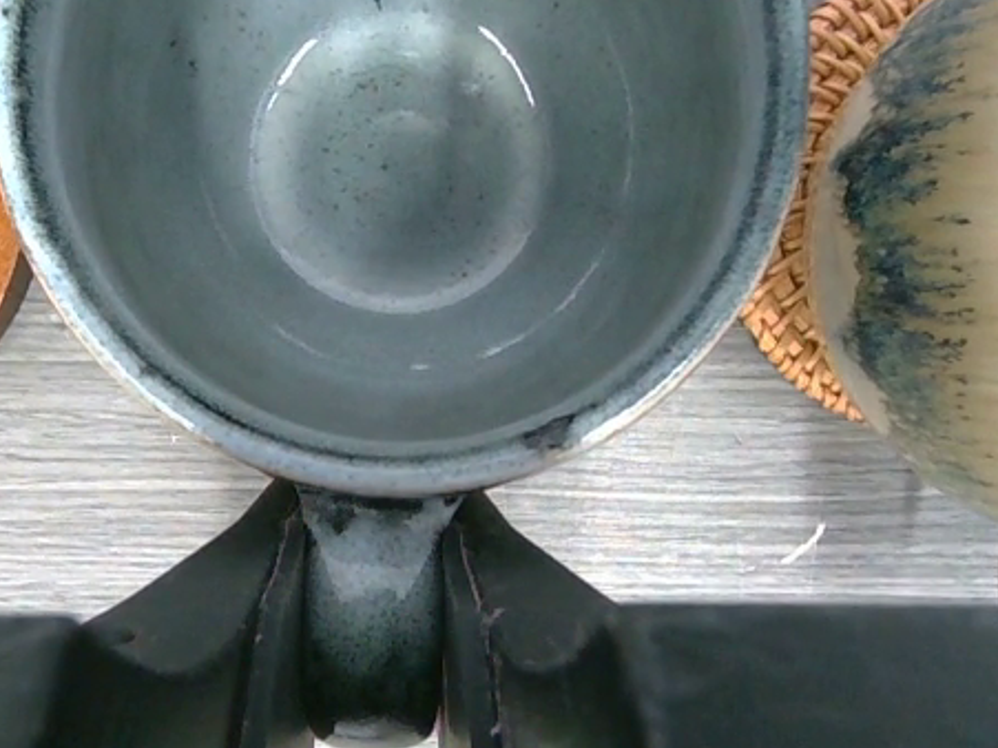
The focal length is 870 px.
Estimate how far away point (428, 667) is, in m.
0.105
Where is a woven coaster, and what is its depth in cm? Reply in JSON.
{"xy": [859, 18], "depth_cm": 17.4}
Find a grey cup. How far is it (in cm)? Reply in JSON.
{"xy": [397, 133], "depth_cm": 13.3}
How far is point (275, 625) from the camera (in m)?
0.088
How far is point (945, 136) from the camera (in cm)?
11.1
